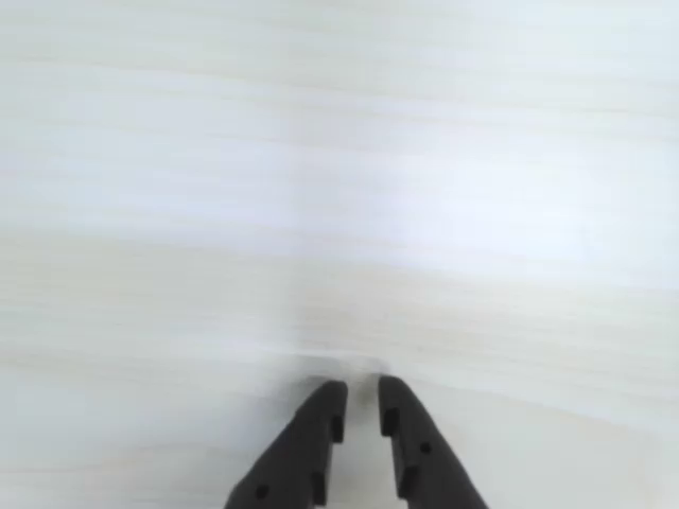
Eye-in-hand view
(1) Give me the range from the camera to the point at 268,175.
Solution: 0.135 metres.
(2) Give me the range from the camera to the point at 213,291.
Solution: 0.137 metres.
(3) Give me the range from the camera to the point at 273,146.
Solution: 0.134 metres.
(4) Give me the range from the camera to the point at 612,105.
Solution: 0.129 metres.
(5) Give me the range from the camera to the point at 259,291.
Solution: 0.137 metres.
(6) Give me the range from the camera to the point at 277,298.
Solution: 0.137 metres.
